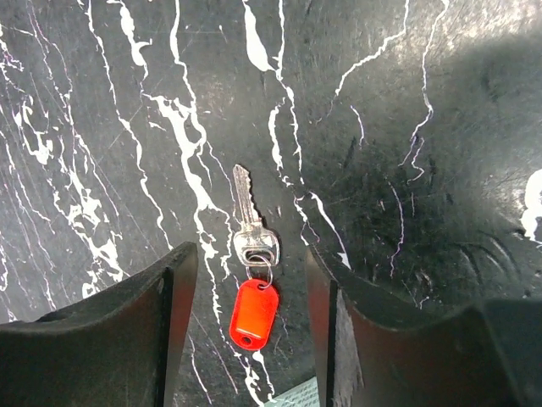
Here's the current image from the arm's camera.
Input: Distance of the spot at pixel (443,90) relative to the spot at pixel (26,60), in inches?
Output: 9.5
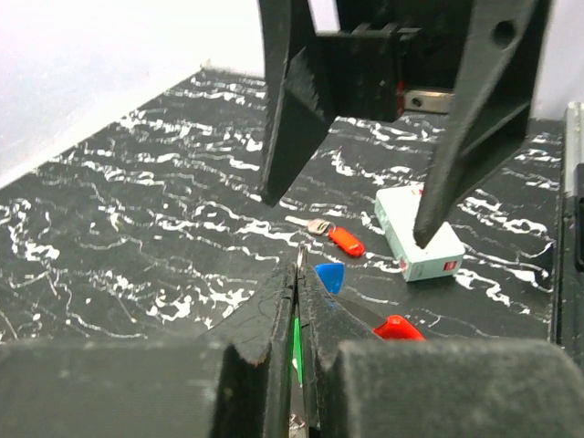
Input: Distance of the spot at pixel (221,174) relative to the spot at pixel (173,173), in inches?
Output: 2.8
